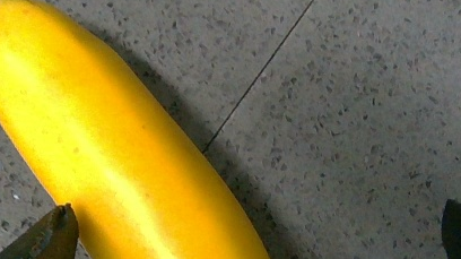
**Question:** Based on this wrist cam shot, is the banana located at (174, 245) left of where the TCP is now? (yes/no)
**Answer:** Yes.

